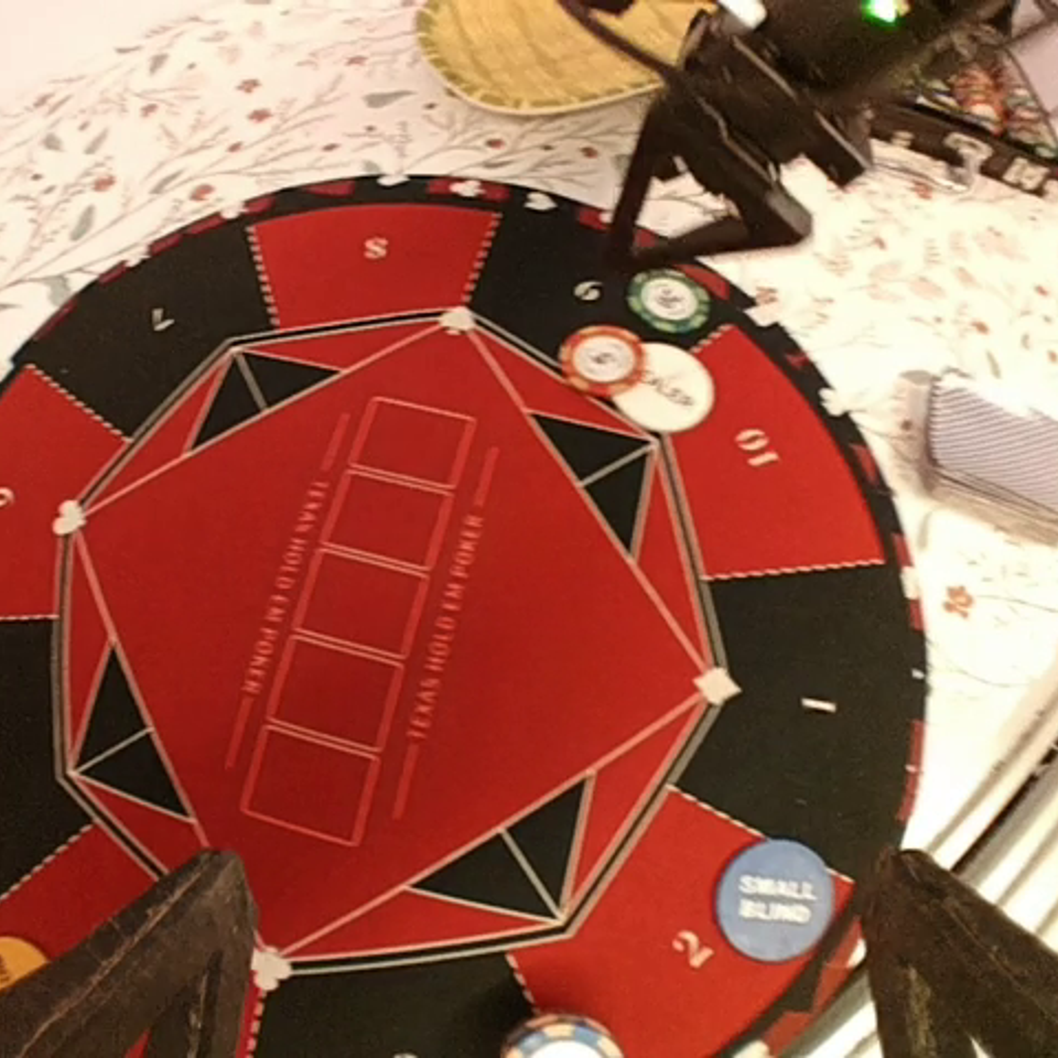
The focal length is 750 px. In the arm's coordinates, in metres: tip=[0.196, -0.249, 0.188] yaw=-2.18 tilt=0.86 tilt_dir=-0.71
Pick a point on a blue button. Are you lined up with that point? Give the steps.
Blue button: pixel (774, 887)
Going straight down, the gripper lands at: (502, 855)
Offset right in the picture ≈ 0.104 m
Offset up in the picture ≈ -0.016 m
Picture right, in the arm's axes = (cos(yaw), sin(yaw)) = (cos(-2.18), sin(-2.18)) = (-0.572, -0.820)
Picture up, in the arm's axes = (-sin(yaw), cos(yaw)) = (0.820, -0.572)
Move = offset right × picture right + offset up × picture up = 0.104 × (-0.572, -0.820) + (-0.016) × (0.820, -0.572) = (-0.073, -0.076) m
New position = tip + move = (0.196, -0.249) + (-0.073, -0.076) = (0.123, -0.325) m
Length of the move = √((-0.073)² + (-0.076)²) = 0.105 m
Lined up (within 0.02 m)? 0.105 ≥ 0.02, so no
